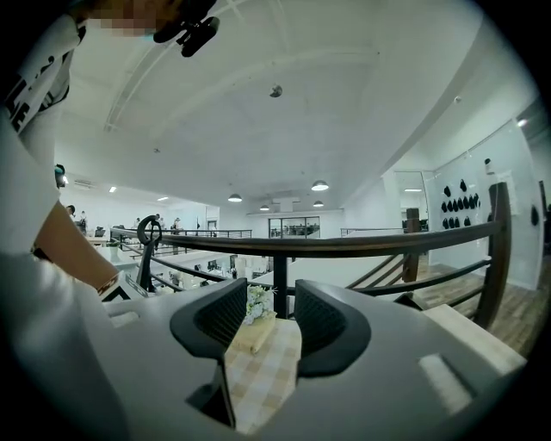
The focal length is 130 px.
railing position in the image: <343, 245>
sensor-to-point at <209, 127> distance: 8.4 feet
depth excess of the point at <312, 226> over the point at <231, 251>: 18.6 feet
